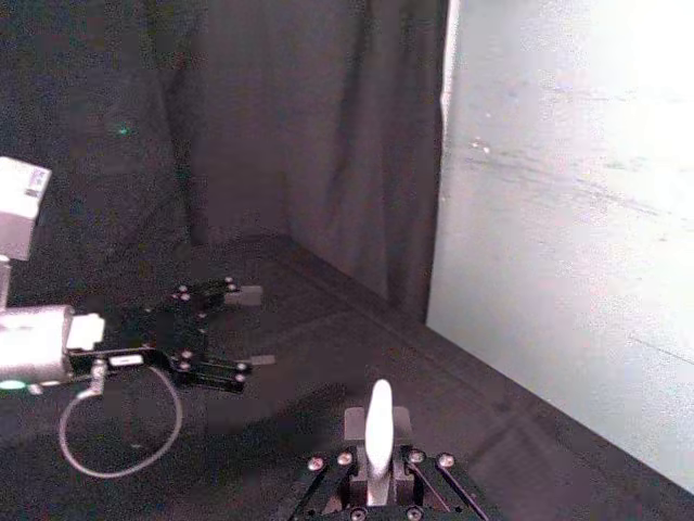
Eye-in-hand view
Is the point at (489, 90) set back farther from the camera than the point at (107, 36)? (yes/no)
Yes.

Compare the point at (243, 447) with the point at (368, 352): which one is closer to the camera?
That would be the point at (243, 447).

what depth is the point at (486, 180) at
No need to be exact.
It's 31 in away.

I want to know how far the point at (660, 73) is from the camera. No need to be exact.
Roughly 21 in from the viewpoint.

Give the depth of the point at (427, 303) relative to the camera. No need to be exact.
Approximately 38 in.

